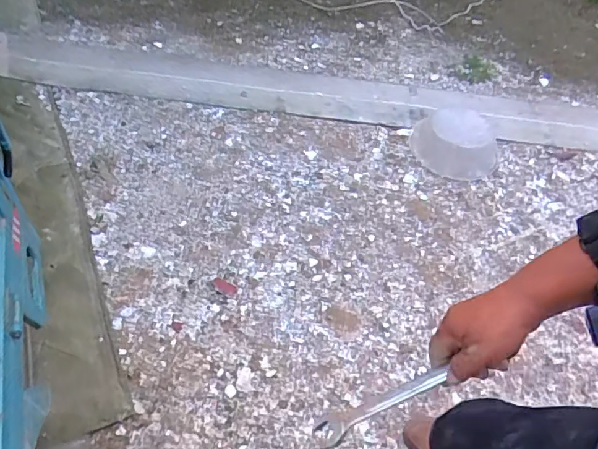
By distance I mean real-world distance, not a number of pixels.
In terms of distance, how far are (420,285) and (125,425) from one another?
0.814 metres

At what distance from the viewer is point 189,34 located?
2.187 meters

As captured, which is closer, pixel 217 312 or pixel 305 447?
pixel 305 447

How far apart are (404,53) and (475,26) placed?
0.373 metres

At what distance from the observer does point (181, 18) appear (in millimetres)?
2197

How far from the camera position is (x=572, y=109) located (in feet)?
6.173

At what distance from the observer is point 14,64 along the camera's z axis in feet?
6.198

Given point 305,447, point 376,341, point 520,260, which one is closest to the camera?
point 305,447

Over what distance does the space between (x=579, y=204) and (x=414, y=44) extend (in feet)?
3.141

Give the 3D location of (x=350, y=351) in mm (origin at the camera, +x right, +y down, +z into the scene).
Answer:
(135, 327, 1274)

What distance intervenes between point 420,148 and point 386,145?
0.127 meters

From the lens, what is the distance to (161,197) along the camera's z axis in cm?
156.9

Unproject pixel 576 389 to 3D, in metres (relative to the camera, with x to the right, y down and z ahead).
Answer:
(0.704, 0.418, 1.227)

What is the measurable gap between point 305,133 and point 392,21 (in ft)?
2.652

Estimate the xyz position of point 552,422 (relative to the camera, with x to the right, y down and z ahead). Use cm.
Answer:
(27.6, 21.6, 53.0)

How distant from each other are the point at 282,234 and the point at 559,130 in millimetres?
1152

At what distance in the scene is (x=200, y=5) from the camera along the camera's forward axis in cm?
221.4

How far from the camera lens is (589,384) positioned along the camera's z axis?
1234 mm

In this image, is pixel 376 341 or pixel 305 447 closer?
pixel 305 447

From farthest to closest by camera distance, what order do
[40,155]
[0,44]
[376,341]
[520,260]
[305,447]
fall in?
[0,44] > [40,155] > [520,260] > [376,341] > [305,447]

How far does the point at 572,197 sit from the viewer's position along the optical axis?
63.80 inches

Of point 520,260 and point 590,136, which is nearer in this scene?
point 520,260

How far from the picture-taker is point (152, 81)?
1898 mm
